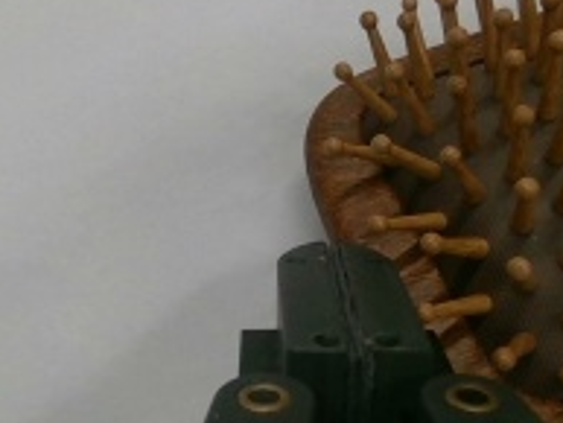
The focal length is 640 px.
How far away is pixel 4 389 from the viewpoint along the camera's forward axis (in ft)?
0.371

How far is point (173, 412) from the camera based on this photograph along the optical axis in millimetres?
109

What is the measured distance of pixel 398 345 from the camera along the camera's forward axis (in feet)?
0.240

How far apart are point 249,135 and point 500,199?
60 mm

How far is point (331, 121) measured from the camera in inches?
4.64

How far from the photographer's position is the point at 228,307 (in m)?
0.120

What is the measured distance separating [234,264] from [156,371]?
0.085 feet

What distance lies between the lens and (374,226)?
9.8 centimetres

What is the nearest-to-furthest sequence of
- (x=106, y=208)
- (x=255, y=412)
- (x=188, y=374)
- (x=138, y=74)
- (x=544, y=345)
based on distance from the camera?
1. (x=255, y=412)
2. (x=544, y=345)
3. (x=188, y=374)
4. (x=106, y=208)
5. (x=138, y=74)

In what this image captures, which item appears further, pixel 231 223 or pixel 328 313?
pixel 231 223

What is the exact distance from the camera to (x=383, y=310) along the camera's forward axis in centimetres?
8.0

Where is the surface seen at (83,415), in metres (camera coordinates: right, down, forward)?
(-0.035, 0.036, 0.110)

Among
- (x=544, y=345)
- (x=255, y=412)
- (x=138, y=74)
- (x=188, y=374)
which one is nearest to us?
(x=255, y=412)

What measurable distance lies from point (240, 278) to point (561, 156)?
0.198 feet

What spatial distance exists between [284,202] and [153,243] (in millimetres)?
28

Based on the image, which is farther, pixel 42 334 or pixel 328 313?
pixel 42 334

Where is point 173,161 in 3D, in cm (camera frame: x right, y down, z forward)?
(-2.4, -1.1, 13.9)

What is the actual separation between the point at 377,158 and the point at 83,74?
8.6 cm

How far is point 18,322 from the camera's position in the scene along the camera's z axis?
0.120 metres

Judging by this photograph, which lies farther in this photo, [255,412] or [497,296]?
[497,296]

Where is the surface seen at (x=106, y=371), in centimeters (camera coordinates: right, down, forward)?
(-3.2, 3.0, 11.4)

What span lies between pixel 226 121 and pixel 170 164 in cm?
1.7

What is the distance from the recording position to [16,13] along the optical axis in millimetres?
169
